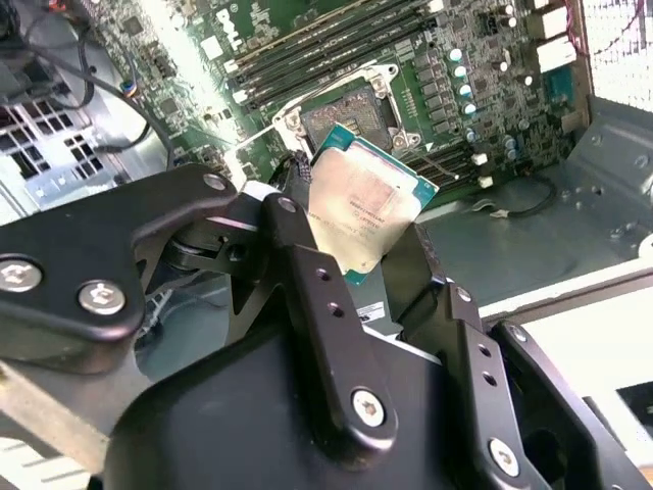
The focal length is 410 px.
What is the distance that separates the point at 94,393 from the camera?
2.44 inches

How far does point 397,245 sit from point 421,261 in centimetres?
2.1

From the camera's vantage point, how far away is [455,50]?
0.284 meters

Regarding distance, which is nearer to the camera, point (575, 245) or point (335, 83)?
point (575, 245)

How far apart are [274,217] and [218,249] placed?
1.7 cm

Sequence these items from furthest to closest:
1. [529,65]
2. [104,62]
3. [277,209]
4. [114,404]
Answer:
1. [104,62]
2. [529,65]
3. [277,209]
4. [114,404]

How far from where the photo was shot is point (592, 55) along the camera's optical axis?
0.252 metres

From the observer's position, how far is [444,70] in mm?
296

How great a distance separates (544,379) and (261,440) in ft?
0.254

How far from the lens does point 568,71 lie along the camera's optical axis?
11.09 inches

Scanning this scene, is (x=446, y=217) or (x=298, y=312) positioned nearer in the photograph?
(x=298, y=312)

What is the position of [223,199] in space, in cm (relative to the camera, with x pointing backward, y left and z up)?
(-10.4, 2.6, 1.1)

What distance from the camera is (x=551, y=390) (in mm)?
99

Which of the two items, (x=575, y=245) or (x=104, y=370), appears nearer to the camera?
(x=104, y=370)

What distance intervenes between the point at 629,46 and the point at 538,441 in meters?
0.224

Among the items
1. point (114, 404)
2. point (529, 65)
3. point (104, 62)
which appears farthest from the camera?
point (104, 62)

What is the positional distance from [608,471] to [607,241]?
187 mm

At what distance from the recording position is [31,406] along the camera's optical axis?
2.38 inches

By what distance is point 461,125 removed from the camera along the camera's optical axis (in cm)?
31.5

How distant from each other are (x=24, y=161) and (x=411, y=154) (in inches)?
11.09

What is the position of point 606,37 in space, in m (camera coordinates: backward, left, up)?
(-0.232, -0.163, 0.119)

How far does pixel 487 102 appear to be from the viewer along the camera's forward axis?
1.005 feet

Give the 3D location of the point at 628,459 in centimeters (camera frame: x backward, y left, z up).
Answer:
(-8.7, -6.6, -4.7)
